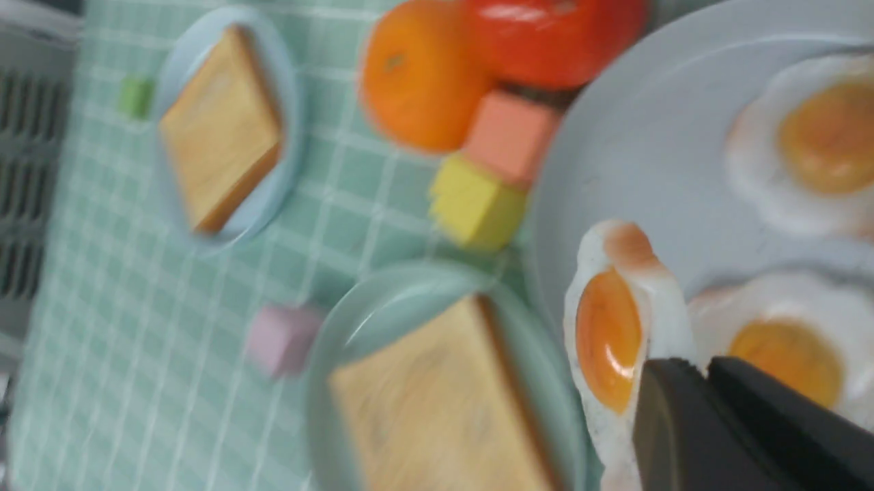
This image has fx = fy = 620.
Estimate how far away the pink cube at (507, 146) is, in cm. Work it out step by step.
Actual size ~ 3.5 cm
Edge pixels: (497, 174), (524, 99)
Size in pixels = sqrt((524 - 497)**2 + (174 - 99)**2) = 80 px
Depth = focal length * actual size / size in pixels = 620 * 3.5 / 80 = 27.1 cm
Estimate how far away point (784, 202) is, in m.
0.237
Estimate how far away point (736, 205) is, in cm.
24.9
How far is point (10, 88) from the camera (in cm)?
71.0
